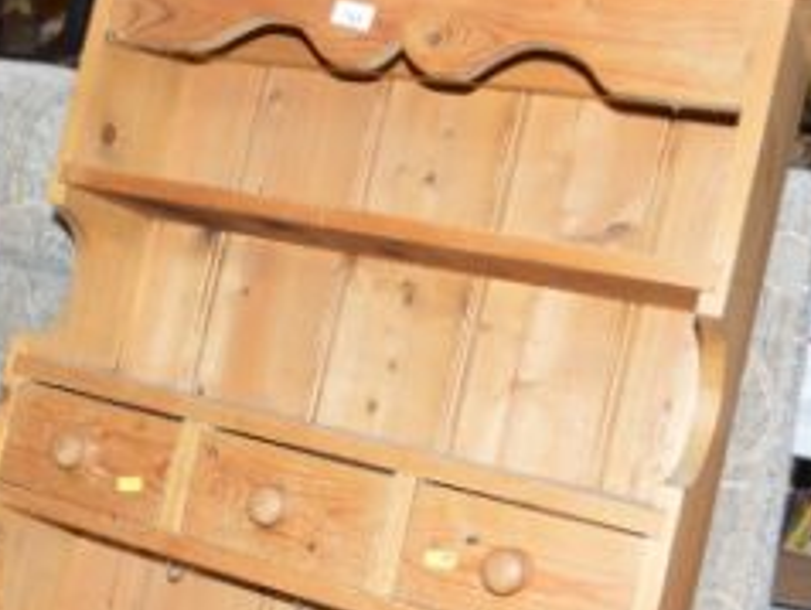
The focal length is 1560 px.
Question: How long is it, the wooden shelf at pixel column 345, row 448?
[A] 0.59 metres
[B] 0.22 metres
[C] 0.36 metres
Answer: A

